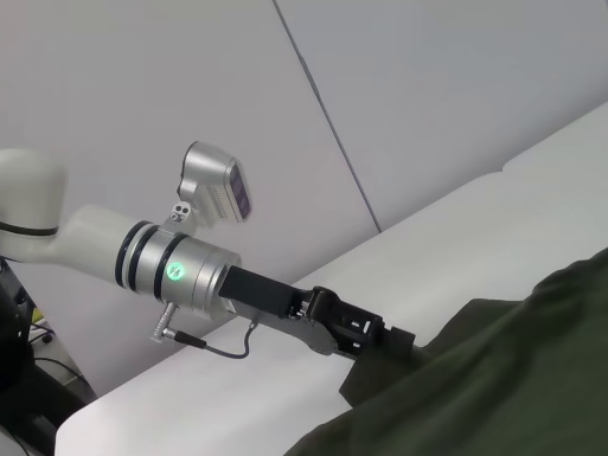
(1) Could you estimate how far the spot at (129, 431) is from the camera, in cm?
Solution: Its depth is about 69.5 cm.
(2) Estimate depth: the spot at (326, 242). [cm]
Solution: Close to 88.1 cm.
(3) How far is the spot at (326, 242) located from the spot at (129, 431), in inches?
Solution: Around 12.8 in, point to point.
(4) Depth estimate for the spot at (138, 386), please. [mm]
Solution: Its depth is about 786 mm.
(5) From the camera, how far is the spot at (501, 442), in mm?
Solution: Estimated at 439 mm.
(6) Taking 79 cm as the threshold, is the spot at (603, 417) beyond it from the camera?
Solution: no
